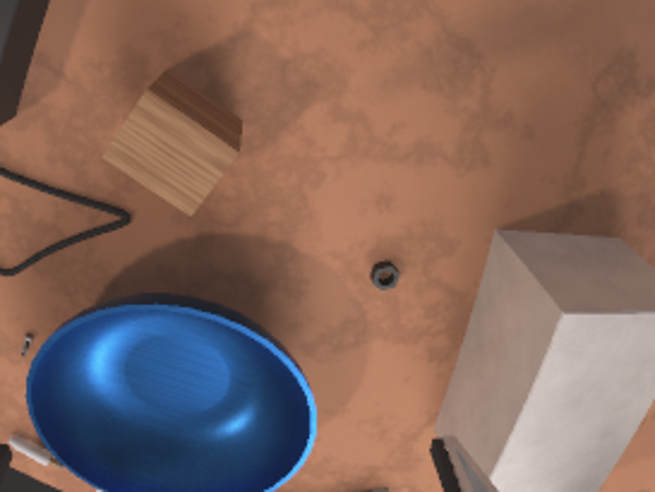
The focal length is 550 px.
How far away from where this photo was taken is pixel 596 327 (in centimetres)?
21.4

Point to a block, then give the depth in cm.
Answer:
(176, 142), 18.8 cm

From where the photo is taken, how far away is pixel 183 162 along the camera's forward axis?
0.192m

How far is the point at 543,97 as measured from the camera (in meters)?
0.246

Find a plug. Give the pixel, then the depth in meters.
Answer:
(34, 450), 0.307 meters

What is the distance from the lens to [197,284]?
0.888ft

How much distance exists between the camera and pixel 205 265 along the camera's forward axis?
0.266 meters

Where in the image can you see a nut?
[385, 282]

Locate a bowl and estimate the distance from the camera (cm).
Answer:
(171, 402), 30.0 cm

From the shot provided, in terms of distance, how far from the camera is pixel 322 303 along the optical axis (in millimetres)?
284

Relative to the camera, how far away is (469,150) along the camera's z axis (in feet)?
0.835

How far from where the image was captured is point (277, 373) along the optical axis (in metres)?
0.283
